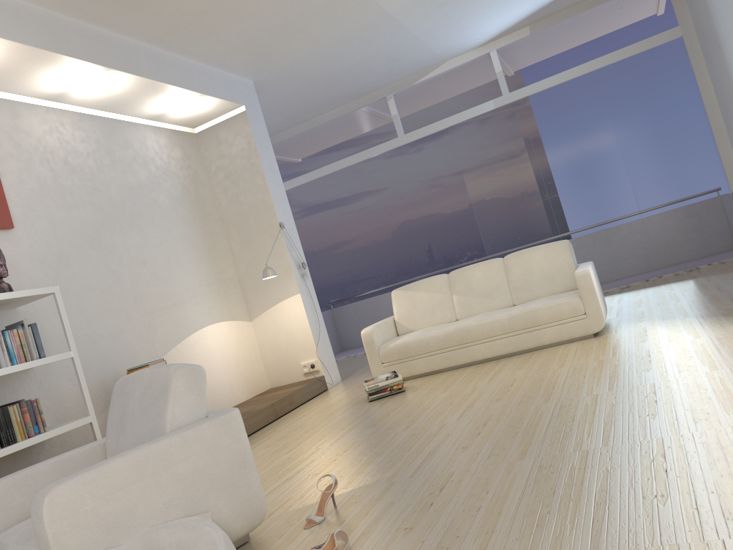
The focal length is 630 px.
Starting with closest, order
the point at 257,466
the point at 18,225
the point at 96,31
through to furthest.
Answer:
1. the point at 257,466
2. the point at 18,225
3. the point at 96,31

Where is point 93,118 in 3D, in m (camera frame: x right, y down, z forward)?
(-2.51, -1.44, 5.83)

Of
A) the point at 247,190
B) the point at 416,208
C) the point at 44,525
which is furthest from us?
the point at 416,208

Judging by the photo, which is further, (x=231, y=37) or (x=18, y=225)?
(x=231, y=37)

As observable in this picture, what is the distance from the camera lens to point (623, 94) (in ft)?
25.8

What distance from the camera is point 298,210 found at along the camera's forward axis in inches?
532

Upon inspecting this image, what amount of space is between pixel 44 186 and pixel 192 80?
71.3 inches

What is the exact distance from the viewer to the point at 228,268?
7.08 meters

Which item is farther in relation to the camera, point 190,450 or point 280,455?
point 280,455

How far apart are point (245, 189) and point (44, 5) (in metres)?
2.80

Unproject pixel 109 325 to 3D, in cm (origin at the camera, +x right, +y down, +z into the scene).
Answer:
(-216, 42, 533)

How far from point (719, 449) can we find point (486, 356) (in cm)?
332

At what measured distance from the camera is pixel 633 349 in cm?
437

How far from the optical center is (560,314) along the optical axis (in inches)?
209

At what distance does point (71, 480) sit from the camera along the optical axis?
2.24 metres

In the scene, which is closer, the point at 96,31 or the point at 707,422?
the point at 707,422

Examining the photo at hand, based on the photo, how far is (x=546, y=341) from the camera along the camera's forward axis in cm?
539

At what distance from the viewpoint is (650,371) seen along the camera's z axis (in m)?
3.66

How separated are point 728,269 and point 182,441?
6.46 metres

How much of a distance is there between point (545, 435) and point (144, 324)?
390cm

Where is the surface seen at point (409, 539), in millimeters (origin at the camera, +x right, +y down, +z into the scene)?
(155, 964, 2312)

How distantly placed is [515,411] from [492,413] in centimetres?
16

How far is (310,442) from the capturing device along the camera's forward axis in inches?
176
